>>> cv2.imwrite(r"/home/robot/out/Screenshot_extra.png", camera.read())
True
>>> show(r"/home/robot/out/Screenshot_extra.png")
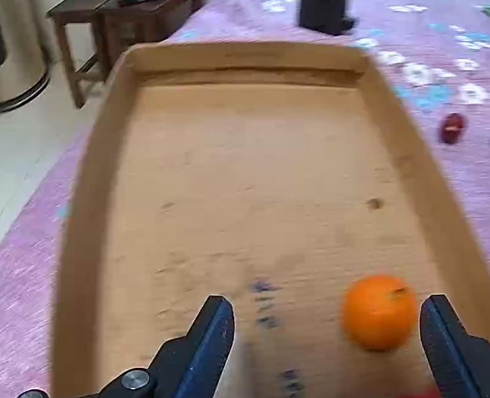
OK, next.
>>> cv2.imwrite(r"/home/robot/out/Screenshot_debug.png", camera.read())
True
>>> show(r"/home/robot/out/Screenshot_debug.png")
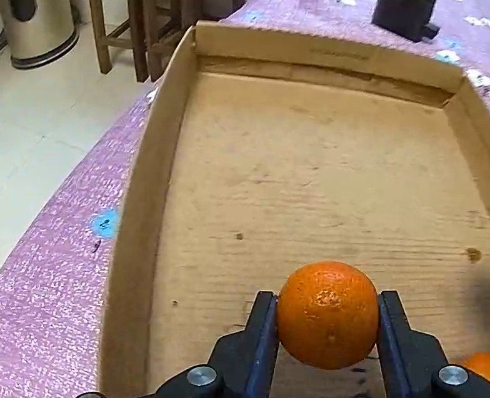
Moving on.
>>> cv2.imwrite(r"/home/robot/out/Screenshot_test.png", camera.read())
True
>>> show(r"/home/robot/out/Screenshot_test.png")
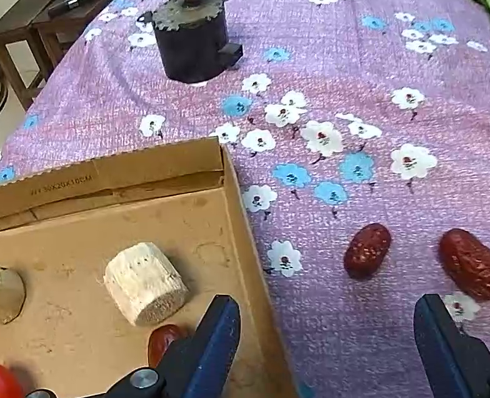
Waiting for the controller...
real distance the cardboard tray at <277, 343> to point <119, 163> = 0.12m
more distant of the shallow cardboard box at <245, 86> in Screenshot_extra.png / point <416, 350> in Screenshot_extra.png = The shallow cardboard box at <245, 86> in Screenshot_extra.png
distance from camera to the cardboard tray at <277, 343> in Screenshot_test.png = 0.15m
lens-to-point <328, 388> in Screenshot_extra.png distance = 0.16m
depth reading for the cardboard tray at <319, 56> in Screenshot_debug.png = 0.25m
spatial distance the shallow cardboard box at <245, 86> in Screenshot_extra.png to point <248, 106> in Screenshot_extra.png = 0.03m
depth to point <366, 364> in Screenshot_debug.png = 0.15m
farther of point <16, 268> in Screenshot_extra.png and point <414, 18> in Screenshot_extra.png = Point <414, 18> in Screenshot_extra.png
